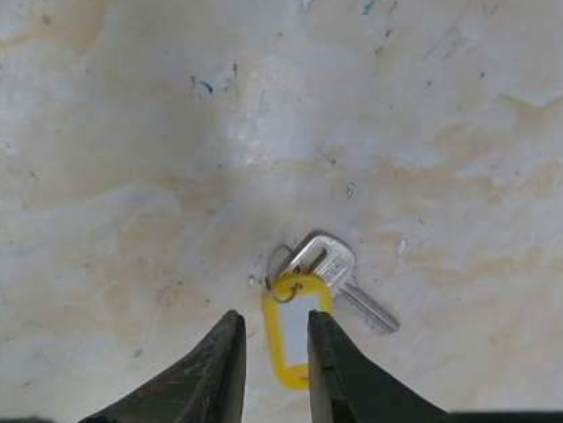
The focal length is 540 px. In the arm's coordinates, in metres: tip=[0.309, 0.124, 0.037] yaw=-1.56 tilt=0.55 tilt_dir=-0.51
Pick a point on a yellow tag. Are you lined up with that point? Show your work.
Yellow tag: at (290, 342)
Where the gripper would land: (258, 283)
Gap right in the image ≈ 0.011 m
Gap up in the image ≈ -0.023 m
Image right, in the arm's axes = (cos(yaw), sin(yaw)) = (cos(-1.56), sin(-1.56)) = (0.011, -1.000)
Image up, in the arm's axes = (-sin(yaw), cos(yaw)) = (1.000, 0.011)
Move = gap right * image right + gap up * image up = 0.011 * (0.011, -1.000) + (-0.023) * (1.000, 0.011) = (-0.023, -0.011) m
Target = tip + move = (0.309, 0.124) + (-0.023, -0.011) = (0.286, 0.113) m
Length of the move = sqrt((-0.023)^2 + (-0.011)^2) = 0.025 m
Lined up (within 0.02 m)? 0.025 >= 0.02, so no
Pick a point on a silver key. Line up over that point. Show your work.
Silver key: at (336, 274)
Where the gripper would land: (258, 283)
Gap right in the image ≈ 0.027 m
Gap up in the image ≈ 0.000 m
Image right, in the arm's axes = (cos(yaw), sin(yaw)) = (cos(-1.56), sin(-1.56)) = (0.011, -1.000)
Image up, in the arm's axes = (-sin(yaw), cos(yaw)) = (1.000, 0.011)
Move = gap right * image right + gap up * image up = 0.027 * (0.011, -1.000) + 0.000 * (1.000, 0.011) = (0.000, -0.027) m
Target = tip + move = (0.309, 0.124) + (0.000, -0.027) = (0.309, 0.097) m
Length of the move = sqrt(0.000^2 + (-0.027)^2) = 0.027 m
Lined up before the move (within 0.02 m)? 0.027 >= 0.02, so no
